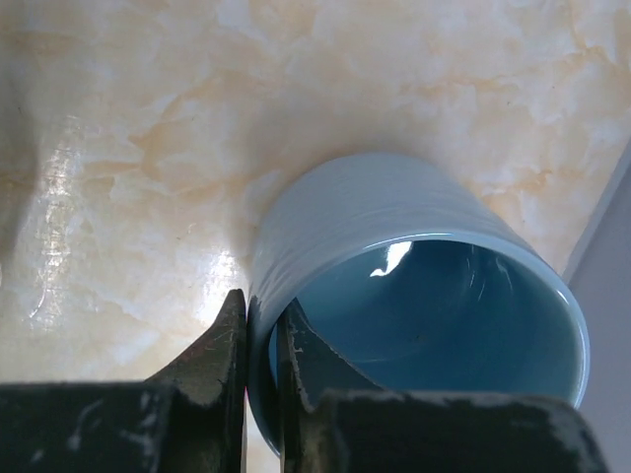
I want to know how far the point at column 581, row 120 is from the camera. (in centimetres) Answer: around 21.3 centimetres
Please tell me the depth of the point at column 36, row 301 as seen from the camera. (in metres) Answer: around 0.172 metres
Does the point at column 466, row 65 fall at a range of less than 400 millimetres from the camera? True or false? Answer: true
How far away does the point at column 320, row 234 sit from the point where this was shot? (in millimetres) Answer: around 118 millimetres
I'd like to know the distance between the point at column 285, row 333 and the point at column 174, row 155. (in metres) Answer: around 0.098 metres
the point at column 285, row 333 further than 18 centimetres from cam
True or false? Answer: false
